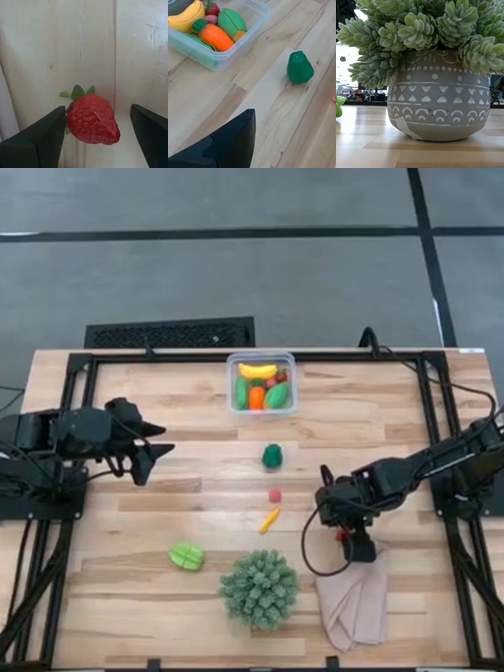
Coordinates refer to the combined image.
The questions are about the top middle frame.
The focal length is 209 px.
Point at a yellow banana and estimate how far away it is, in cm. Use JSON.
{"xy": [185, 15], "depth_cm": 38.2}
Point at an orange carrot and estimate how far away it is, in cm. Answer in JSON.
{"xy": [216, 36], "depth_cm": 37.1}
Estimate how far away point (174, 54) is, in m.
0.37
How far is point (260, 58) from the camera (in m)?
0.41
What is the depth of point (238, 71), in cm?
38.1
